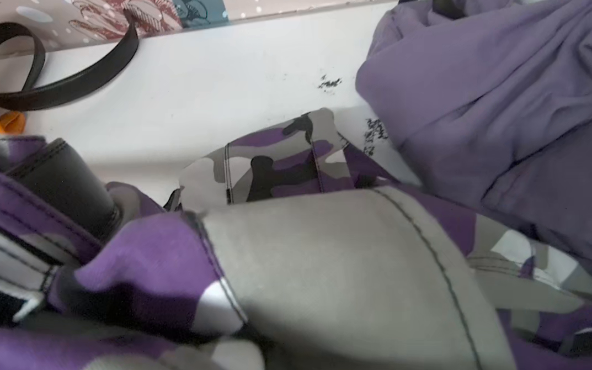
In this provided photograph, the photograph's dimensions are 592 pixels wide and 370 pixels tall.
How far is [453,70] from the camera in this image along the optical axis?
0.33 metres

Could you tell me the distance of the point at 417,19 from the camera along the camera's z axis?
40.2 centimetres

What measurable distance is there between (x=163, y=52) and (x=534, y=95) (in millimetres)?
494

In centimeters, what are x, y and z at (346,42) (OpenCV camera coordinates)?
(6.6, -18.0, 49.6)

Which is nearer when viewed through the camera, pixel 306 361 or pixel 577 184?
pixel 306 361

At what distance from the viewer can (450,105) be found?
1.060ft

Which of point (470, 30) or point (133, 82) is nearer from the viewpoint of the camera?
point (470, 30)

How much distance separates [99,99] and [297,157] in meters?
0.39

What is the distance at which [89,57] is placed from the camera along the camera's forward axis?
0.60 metres

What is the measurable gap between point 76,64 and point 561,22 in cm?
66.1

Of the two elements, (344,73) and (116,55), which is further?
(116,55)

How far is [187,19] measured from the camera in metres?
0.61

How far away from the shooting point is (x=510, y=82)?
311mm

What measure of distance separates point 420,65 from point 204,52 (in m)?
0.34

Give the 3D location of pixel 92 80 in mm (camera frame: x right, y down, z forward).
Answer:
(-308, -147, 526)

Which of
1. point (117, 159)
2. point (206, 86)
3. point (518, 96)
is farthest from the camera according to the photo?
point (206, 86)

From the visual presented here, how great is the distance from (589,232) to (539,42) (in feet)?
0.47

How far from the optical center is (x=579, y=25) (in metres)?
0.30

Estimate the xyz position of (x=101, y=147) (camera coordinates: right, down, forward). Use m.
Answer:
(-0.266, -0.048, 0.482)

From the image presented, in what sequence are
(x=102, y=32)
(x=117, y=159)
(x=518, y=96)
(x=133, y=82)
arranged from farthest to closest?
(x=102, y=32)
(x=133, y=82)
(x=117, y=159)
(x=518, y=96)

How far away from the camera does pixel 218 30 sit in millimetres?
566

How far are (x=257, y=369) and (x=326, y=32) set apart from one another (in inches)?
19.53

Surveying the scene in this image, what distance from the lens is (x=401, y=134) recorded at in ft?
1.17
